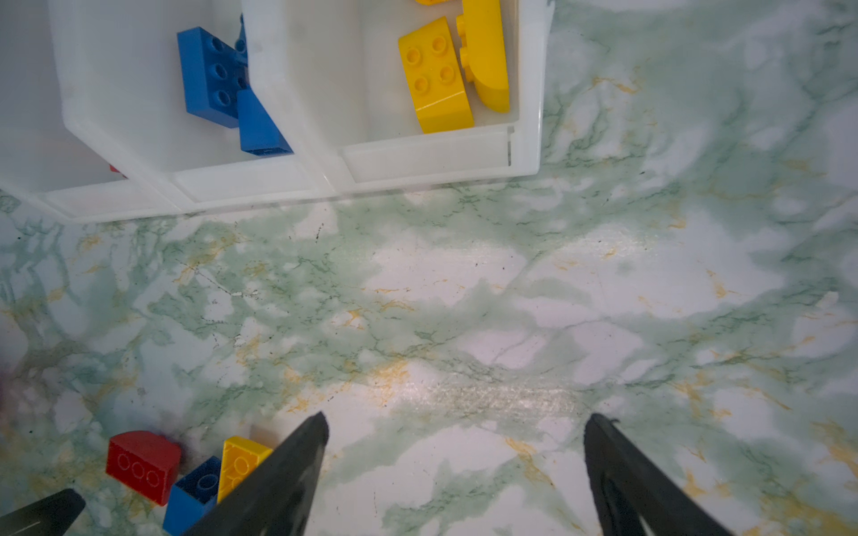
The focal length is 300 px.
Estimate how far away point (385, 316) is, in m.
0.217
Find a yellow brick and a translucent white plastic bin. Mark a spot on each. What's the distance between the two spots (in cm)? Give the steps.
Yellow brick: pixel (427, 52), depth ≈ 17.7 cm
Translucent white plastic bin: pixel (329, 84), depth ≈ 16.0 cm
Difference in the image plane ≈ 5.8 cm
Depth difference = 17.7 − 16.0 = 1.7 cm
Distance = √(difference in the image plane² + depth difference²) = √(5.8² + 1.7²) = 6.0 cm
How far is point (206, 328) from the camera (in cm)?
25.2
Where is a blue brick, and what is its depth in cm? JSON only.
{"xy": [212, 71], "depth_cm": 19.6}
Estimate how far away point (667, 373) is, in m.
0.181
